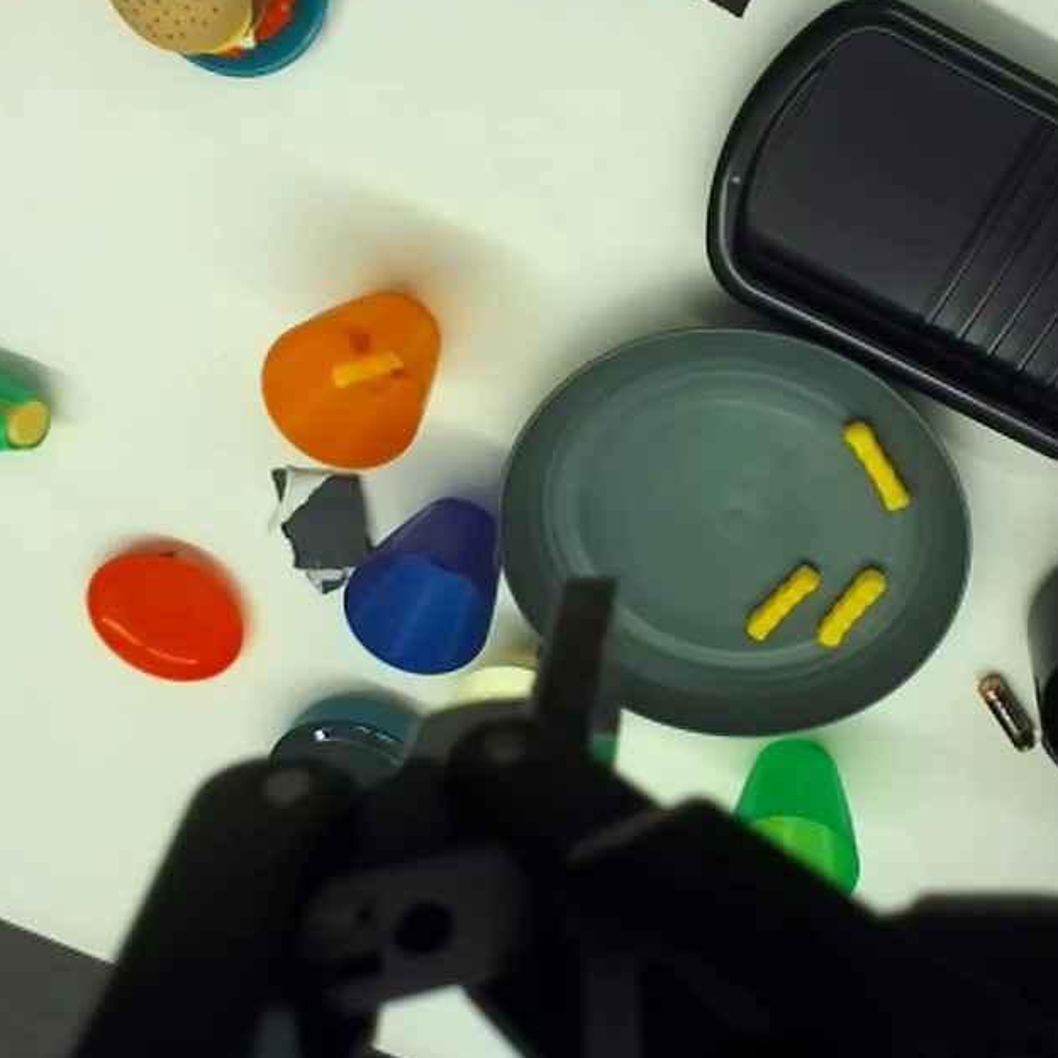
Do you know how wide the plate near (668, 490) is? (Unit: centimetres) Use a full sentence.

The real-world width of the plate near (668, 490) is close to 24.8 centimetres.

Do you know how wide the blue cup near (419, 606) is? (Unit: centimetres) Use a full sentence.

The real-world width of the blue cup near (419, 606) is close to 9.1 centimetres.

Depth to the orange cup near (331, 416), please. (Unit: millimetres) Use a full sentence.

The estimated depth of the orange cup near (331, 416) from the camera is 573 millimetres.

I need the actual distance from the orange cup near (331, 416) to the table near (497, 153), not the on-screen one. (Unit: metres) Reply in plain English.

Straight-line distance, the orange cup near (331, 416) to the table near (497, 153): 0.151 metres.

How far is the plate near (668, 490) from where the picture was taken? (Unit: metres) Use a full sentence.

The plate near (668, 490) appears at a camera distance of 0.679 metres.

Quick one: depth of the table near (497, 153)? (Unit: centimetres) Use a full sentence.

The table near (497, 153) has a depth from the camera of 60.6 centimetres.

